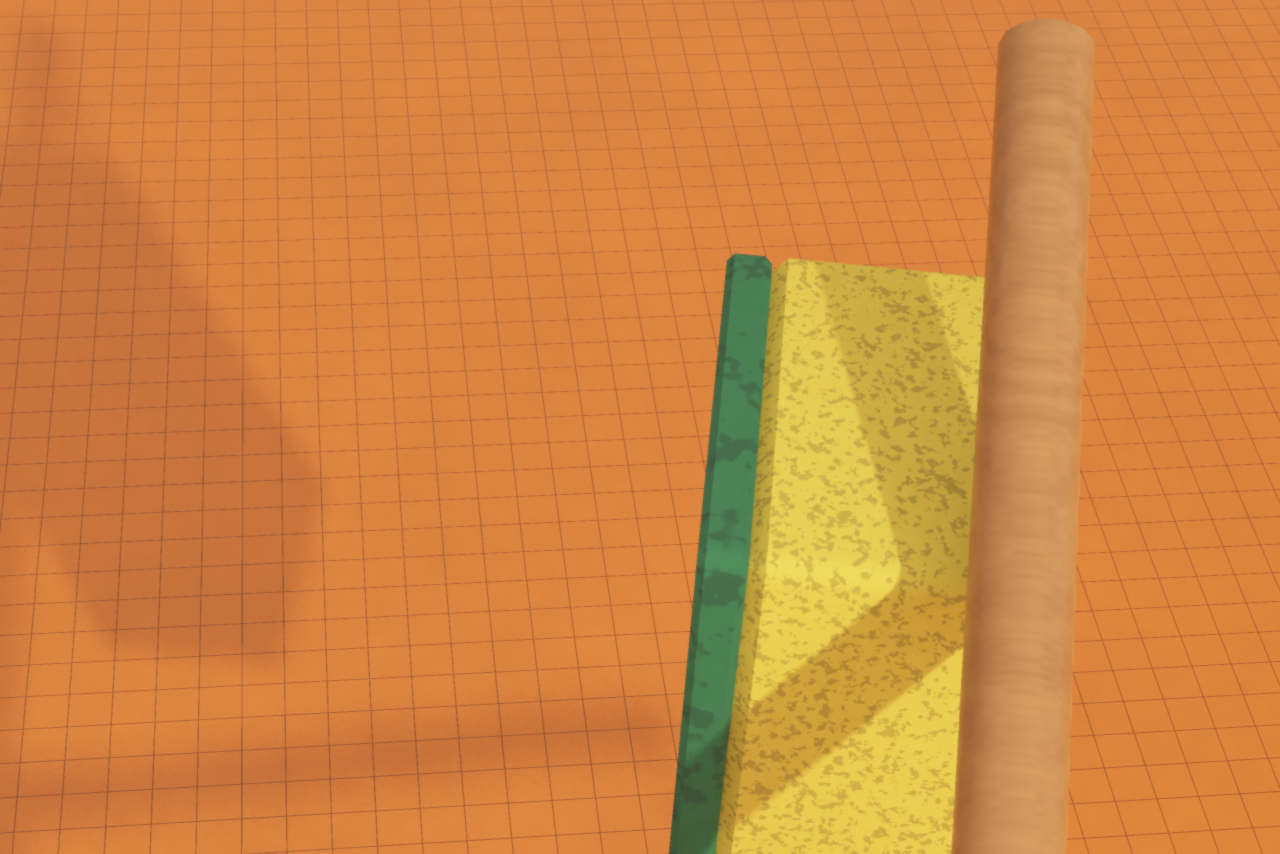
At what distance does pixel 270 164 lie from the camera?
0.745 m

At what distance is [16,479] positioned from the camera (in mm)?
639

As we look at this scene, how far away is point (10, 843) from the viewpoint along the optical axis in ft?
1.812

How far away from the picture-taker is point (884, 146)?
0.768m

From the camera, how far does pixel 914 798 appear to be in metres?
0.304

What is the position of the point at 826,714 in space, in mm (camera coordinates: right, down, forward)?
(22, 35, 295)

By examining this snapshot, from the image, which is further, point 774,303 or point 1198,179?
point 1198,179

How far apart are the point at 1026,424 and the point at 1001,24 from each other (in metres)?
0.572

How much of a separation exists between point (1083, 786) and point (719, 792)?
0.958ft

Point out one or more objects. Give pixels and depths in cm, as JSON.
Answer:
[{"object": "sponge", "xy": [831, 563], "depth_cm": 28.0}]

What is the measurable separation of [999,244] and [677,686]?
32.3cm

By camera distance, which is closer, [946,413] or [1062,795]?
[1062,795]

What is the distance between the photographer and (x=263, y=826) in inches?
22.03

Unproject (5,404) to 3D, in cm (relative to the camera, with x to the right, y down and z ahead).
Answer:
(-17.0, -0.6, 66.0)

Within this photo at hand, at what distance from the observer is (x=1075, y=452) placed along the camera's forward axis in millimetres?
275

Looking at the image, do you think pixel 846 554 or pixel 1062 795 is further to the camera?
pixel 846 554

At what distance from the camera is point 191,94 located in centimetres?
77.0
